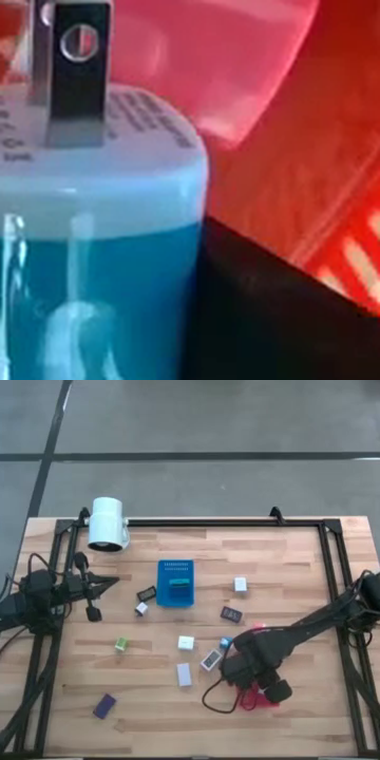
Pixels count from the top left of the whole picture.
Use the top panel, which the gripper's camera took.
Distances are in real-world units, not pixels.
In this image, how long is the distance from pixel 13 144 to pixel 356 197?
0.266 feet

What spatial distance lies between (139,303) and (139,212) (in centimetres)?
1.1

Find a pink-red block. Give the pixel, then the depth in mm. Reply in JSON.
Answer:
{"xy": [199, 0], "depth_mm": 112}

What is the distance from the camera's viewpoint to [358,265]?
0.155 meters

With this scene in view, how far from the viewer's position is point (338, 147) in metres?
0.153

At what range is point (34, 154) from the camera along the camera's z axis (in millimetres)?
92

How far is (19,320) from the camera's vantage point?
9.1 centimetres

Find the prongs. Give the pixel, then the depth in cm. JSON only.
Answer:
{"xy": [69, 63], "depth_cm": 9.2}

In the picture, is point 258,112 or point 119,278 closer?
point 119,278

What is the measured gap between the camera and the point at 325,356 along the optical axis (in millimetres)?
73

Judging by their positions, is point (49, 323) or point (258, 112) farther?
point (258, 112)

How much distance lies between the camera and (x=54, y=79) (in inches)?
3.62

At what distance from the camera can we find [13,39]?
5.43 inches

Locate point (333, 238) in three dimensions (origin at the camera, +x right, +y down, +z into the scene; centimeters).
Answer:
(2.5, 0.8, 16.1)

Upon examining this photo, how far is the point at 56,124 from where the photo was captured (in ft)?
0.306

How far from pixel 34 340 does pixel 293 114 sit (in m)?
0.074

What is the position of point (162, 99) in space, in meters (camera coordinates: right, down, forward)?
(-0.004, -0.012, 0.107)

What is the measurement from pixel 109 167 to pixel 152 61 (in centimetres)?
2.8
